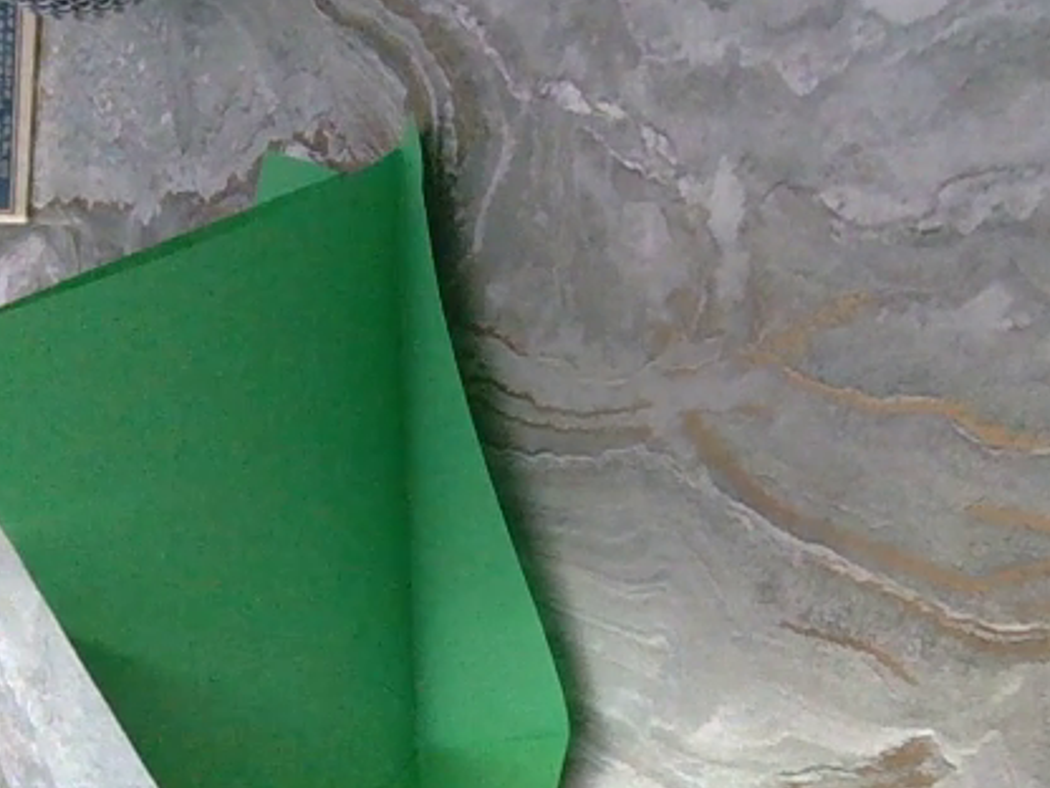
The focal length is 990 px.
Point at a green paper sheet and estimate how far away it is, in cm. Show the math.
Location: (218, 440)
Opposite edges: (61, 620), (496, 505)
Apparent size = sqrt((496 - 61)**2 + (620 - 505)**2) = 450 px
True size ~ 6.6 cm
Depth = focal length * true size / apparent size = 990 * 6.6 / 450 = 14.5 cm
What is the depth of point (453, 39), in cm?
15.3
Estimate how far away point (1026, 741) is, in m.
0.10
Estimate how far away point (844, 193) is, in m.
0.11
